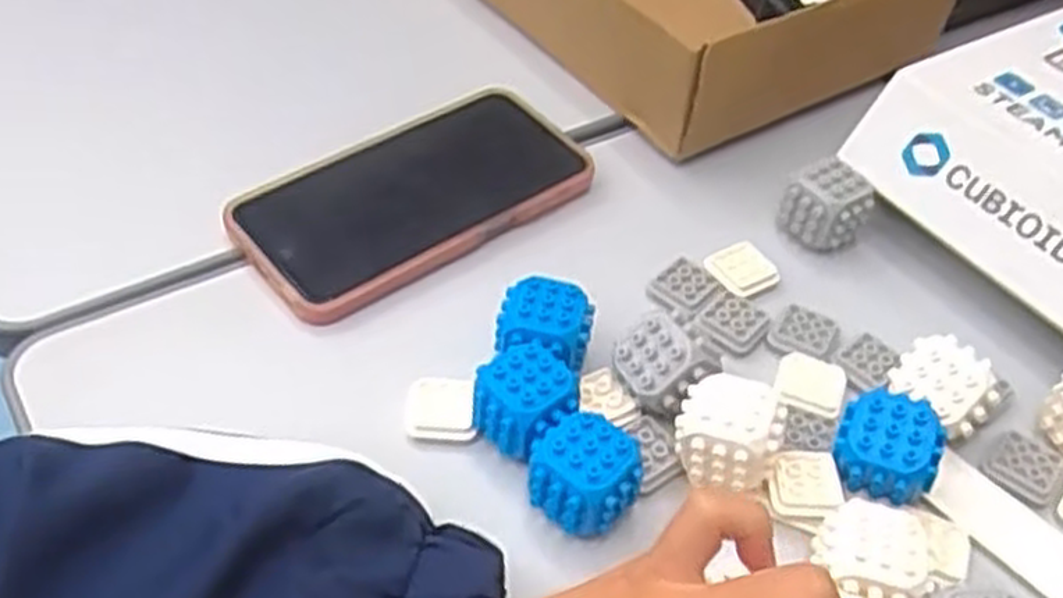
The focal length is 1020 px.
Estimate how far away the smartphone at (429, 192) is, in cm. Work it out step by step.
Edges: (258, 273), (553, 125)
Real size across the view ≈ 15.6 cm
Size in pixels = √((553 - 258)² + (273 - 125)²) = 330 px
Distance from the camera = focal length · real size / size in pixels = 1020 · 15.6 / 330 = 48.2 cm
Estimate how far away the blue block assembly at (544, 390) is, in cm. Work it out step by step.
Edges: (509, 286), (592, 538)
Real size across the view ≈ 10.2 cm
Size in pixels = √((592 - 509)² + (538 - 286)²) = 265 px
Distance from the camera = focal length · real size / size in pixels = 1020 · 10.2 / 265 = 39.3 cm
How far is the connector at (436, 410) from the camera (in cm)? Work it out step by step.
Edges: (404, 409), (473, 409)
Real size across the view ≈ 2.7 cm
Size in pixels = 473 - 404 = 69 px
Distance from the camera = focal length · real size / size in pixels = 1020 · 2.7 / 69 = 39.9 cm
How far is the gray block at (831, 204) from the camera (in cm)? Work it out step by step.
Edges: (848, 166), (800, 246)
Real size across the view ≈ 4.5 cm
Size in pixels = √((848 - 800)² + (246 - 166)²) = 93 px
Distance from the camera = focal length · real size / size in pixels = 1020 · 4.5 / 93 = 49.4 cm
